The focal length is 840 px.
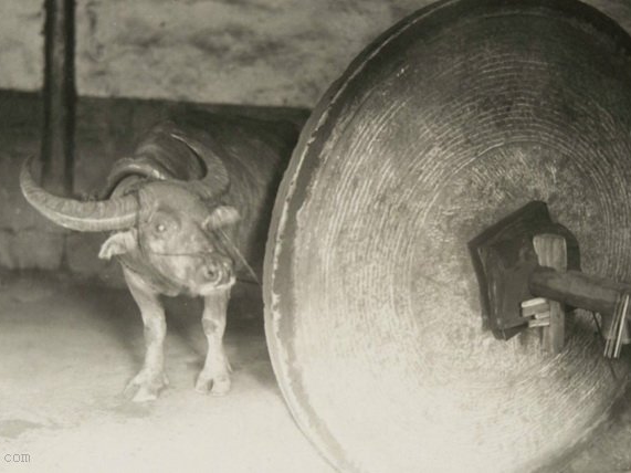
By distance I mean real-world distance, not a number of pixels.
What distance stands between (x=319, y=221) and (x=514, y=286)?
73cm

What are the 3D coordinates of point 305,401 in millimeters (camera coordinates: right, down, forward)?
(-31, 515, 2631)

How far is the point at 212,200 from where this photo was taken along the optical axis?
10.8ft

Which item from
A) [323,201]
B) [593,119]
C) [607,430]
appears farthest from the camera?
[607,430]

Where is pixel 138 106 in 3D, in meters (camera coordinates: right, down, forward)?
(-1.03, -0.76, 4.94)

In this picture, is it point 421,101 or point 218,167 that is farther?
point 218,167

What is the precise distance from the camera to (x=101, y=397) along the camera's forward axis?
3.43 metres

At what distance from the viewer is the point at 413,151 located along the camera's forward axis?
273 centimetres

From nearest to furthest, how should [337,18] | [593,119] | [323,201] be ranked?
[323,201] → [593,119] → [337,18]

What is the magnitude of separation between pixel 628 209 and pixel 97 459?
7.01ft

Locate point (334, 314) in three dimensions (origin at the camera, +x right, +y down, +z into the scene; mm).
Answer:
(60, 247, 2669)

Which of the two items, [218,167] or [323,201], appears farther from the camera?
[218,167]

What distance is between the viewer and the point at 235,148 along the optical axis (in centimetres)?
386

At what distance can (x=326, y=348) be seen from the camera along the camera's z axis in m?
2.67

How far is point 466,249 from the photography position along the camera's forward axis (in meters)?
2.87

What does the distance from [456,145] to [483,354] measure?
2.46ft

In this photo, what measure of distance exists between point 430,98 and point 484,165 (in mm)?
330

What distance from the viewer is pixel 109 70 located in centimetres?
492

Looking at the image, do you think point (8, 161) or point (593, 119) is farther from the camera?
point (8, 161)

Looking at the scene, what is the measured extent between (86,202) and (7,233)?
228 cm

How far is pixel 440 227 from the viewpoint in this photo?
9.26ft

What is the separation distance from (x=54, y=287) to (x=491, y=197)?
3.05 meters

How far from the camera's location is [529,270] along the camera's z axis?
9.20 feet
